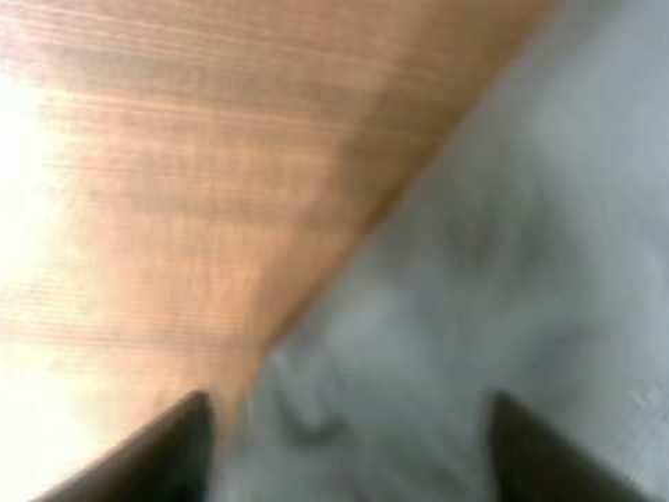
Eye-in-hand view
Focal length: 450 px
Question: Relative to the gripper, how far over to the left or right is the grey fabric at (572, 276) in meters?
Answer: 0.107 m right

Question: Guess how far the grey fabric is from the lens. (in meters)
Answer: 0.221 m

